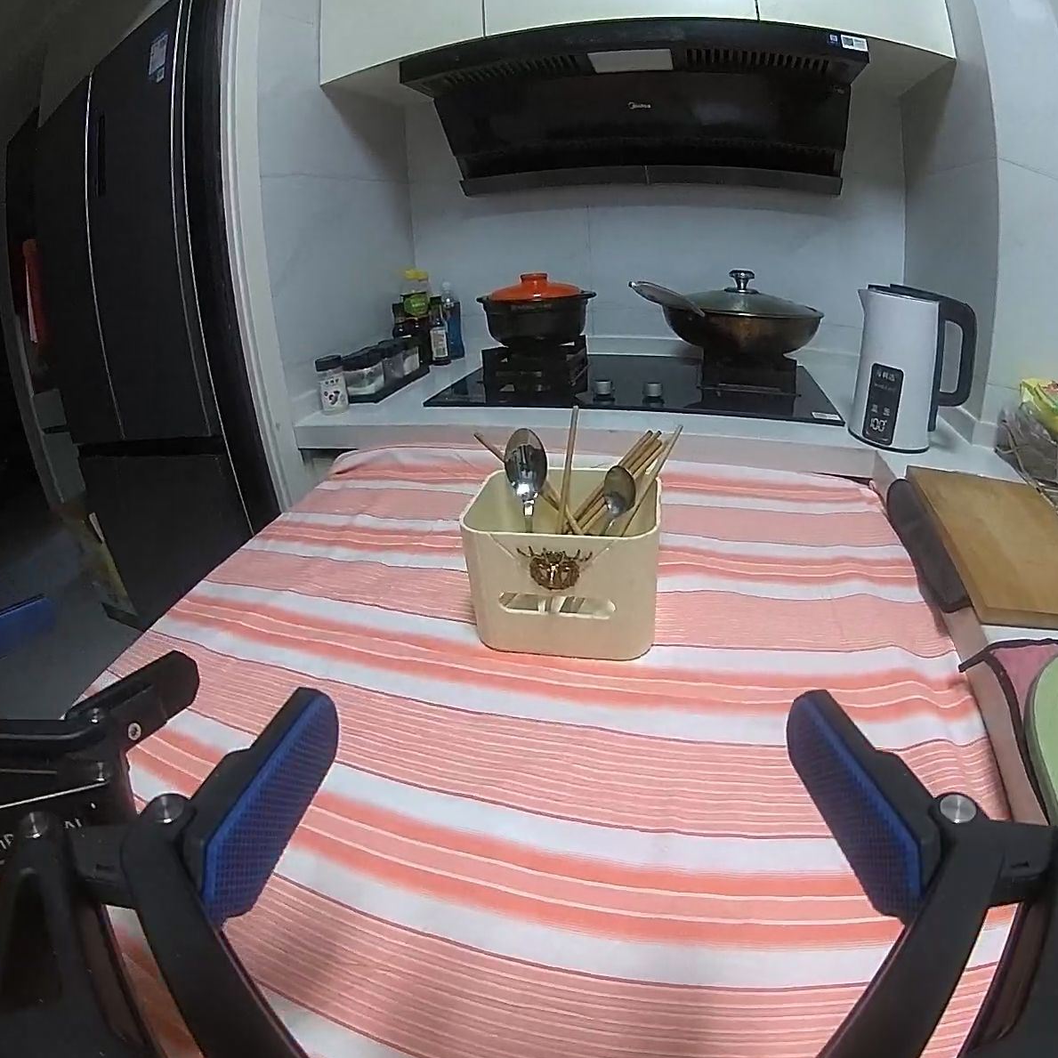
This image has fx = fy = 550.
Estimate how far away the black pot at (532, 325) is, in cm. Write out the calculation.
True size ~ 19.9 cm
Edge pixels: (488, 323), (585, 319)
Apparent size = sqrt((585 - 488)**2 + (323 - 319)**2) = 97 px
Depth = focal length * true size / apparent size = 550 * 19.9 / 97 = 112.8 cm
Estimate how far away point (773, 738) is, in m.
0.375
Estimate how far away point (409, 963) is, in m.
0.237
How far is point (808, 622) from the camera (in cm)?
48.6
